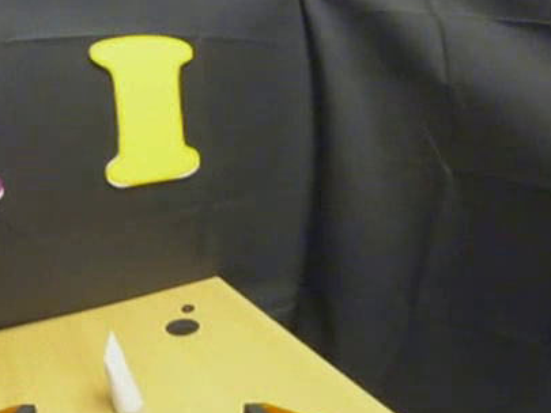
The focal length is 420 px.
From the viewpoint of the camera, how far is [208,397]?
1.676ft

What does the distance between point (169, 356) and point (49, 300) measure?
0.768 feet

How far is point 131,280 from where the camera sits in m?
0.69

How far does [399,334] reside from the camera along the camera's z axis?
0.83 metres

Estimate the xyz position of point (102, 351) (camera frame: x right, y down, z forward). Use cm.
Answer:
(-26.4, 25.7, 56.7)

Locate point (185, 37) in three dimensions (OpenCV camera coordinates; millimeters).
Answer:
(-114, -314, 600)

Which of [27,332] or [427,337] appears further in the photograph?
[427,337]

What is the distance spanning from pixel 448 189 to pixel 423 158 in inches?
3.08

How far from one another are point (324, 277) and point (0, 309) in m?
0.67

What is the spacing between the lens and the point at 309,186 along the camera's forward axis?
888 millimetres

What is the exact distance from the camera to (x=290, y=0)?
709mm

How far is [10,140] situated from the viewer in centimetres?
47.2

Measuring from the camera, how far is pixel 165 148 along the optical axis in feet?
2.11

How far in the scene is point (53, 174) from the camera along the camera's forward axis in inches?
20.99

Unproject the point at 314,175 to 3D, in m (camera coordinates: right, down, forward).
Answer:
(0.089, -0.076, 0.884)

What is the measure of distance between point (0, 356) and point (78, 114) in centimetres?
45.8

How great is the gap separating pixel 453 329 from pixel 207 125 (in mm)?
651

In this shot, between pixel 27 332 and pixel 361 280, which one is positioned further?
pixel 361 280

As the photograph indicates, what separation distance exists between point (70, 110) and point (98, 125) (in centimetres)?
5.2

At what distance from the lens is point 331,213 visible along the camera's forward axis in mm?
863
